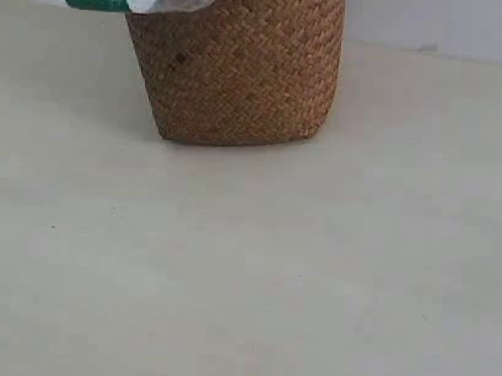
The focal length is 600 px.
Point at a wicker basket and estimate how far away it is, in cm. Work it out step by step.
Location: (241, 73)
Endpoints: (142, 72), (336, 72)
Apparent span = 336 - 142 = 194 px
Actual span ≈ 18.1 cm
Distance from the camera = focal length × actual span / apparent span = 600 × 18.1 / 194 = 56.0 cm
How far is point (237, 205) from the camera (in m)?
0.547
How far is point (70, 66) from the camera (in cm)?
74.1
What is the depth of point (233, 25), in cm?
49.1
